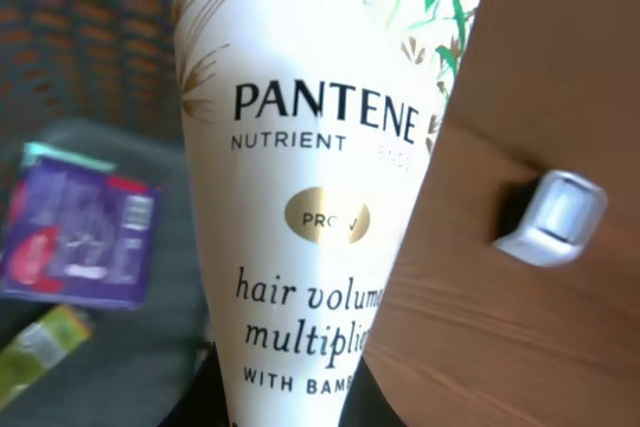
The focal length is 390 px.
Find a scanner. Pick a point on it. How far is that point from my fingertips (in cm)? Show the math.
Where the fingertips would meet: pixel (268, 350), depth ≈ 9.5 cm
Scanner: pixel (555, 214), depth ≈ 54.4 cm
Forward = object depth - fingertip depth = 54.4 - 9.5 = 44.9 cm
Right of the fingertips ≈ 40.5 cm
Down from the fingertips ≈ -3.5 cm
Distance = sqrt(forward^2 + right^2 + down^2) = sqrt(44.9^2 + 40.5^2 + (-3.5)^2) = 60.6 cm
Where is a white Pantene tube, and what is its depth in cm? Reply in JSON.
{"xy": [305, 178], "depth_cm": 5.6}
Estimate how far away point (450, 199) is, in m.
0.593
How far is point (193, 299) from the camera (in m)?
0.433
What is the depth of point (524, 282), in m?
0.596
